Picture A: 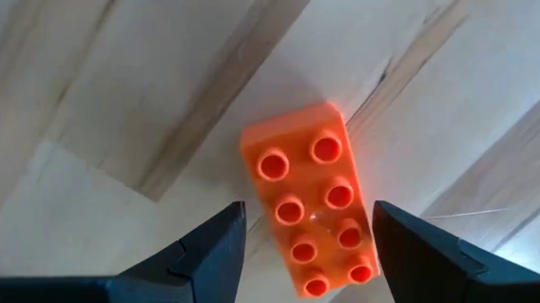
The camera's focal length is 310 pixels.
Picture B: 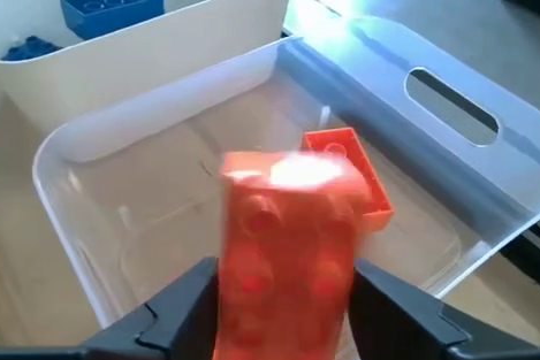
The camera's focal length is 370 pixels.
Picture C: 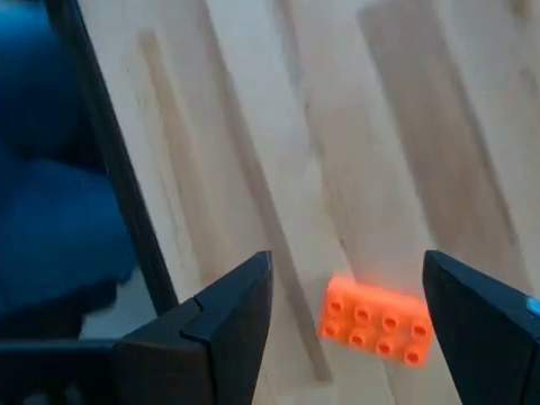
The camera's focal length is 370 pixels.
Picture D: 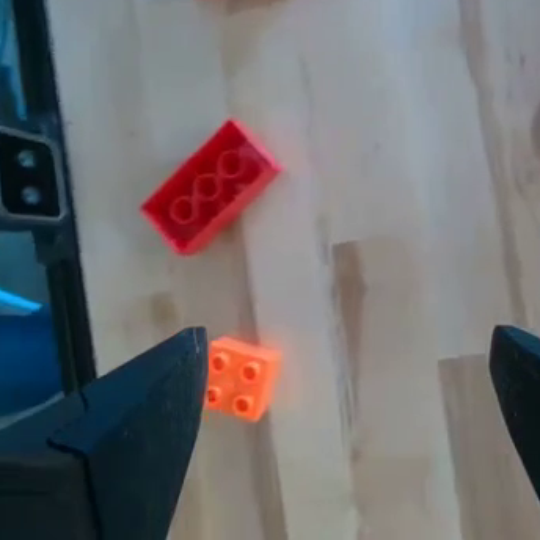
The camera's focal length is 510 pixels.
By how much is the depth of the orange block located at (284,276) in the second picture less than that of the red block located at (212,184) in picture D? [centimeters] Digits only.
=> 16.0
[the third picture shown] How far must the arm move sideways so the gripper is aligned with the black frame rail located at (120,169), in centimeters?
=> left by 15.8
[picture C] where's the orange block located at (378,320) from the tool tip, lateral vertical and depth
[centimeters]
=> right by 2.3; down by 8.0; forward by 7.4
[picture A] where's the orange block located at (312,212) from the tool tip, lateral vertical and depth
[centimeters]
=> left by 0.1; up by 0.4; back by 0.7
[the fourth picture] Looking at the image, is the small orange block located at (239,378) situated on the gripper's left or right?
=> left
